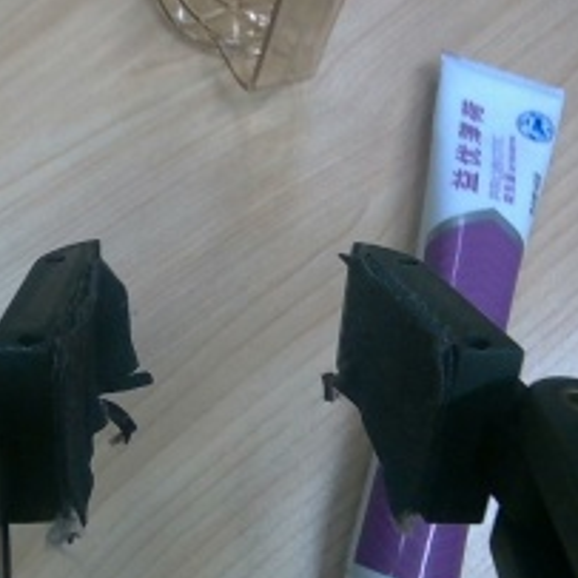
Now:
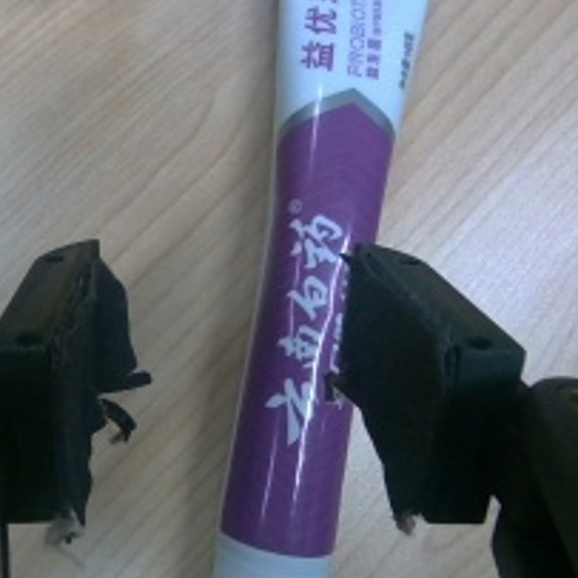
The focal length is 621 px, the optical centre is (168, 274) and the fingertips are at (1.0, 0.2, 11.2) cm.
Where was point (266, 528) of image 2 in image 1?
[401, 559]
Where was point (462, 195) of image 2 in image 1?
[572, 310]
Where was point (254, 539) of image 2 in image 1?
[389, 569]
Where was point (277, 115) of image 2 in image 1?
[426, 221]
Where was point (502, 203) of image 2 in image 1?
out of view
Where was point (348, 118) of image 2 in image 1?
[488, 230]
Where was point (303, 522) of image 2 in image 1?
[435, 560]
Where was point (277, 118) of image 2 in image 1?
[426, 223]
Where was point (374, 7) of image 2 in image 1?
[510, 151]
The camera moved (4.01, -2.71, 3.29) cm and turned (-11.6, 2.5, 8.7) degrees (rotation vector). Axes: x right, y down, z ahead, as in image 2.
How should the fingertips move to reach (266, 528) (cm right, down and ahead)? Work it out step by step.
In image 1: (401, 559)
Lens distortion: small
Without the rotation = (401, 559) rotated by (11.6, -2.5, -8.7) degrees = (385, 383)
Parallax in y = 383 - 528 = -145 px
Pixels from centre = 383 - 274 = 109 px
Depth = (focal length * move down - pixels from centre * move ahead) / parallax = (621 * (-2.71) - 109 * 3.29) / (-145) = (-1682.91 - 358.61) / (-145) = -2041.52 / (-145) = 14.1 cm
Right of the camera = (x - centre x) * depth / focal length = (266 - 168) * 14.1 / 621 = 2.2 cm
Down from the camera = (y - centre y) * depth / focal length = (528 - 274) * 14.1 / 621 = 5.8 cm
From the fingertips = (right, down, depth) - fingertips = (2.2, 5.8, 14.1) - (1.0, 0.2, 11.2) = (1.2, 5.6, 2.9) cm
Is that point where the fingertips would close? no
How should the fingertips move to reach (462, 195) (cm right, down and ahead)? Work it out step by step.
In image 1: (572, 310)
Lens distortion: small
Without the rotation = (572, 310) rotated by (11.6, -2.5, -8.7) degrees = (533, 125)
Parallax in x = 533 - 462 = 71 px
Pixels from centre = 533 - 168 = 365 px
Depth = (focal length * move right - pixels from centre * move ahead) / parallax = (621 * 4.01 - 365 * 3.29) / 71 = (2490.21 - 1200.85) / 71 = 1289.36 / 71 = 18.2 cm
Right of the camera = (x - centre x) * depth / focal length = (462 - 168) * 18.2 / 621 = 8.6 cm
Down from the camera = (y - centre y) * depth / focal length = (195 - 274) * 18.2 / 621 = -2.3 cm
From the fingertips = (right, down, depth) - fingertips = (8.6, -2.3, 18.2) - (1.0, 0.2, 11.2) = (7.6, -2.5, 7.0) cm
Is that point where the fingertips would close? no
